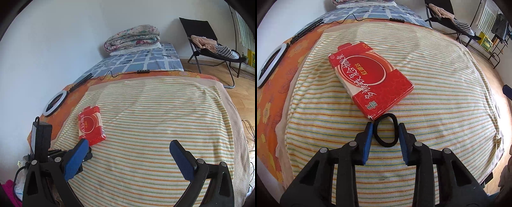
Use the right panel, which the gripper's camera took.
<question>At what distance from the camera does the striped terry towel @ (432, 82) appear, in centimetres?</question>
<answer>about 16.6 cm</answer>
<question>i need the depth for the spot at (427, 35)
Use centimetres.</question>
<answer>about 25.7 cm</answer>
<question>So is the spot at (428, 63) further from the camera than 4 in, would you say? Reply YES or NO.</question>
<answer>YES</answer>
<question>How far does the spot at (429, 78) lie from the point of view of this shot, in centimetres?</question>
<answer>about 16.9 cm</answer>
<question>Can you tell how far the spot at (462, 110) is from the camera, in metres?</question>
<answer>about 0.148 m</answer>
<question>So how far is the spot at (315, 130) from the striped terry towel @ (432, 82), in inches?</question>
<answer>about 8.2 in</answer>
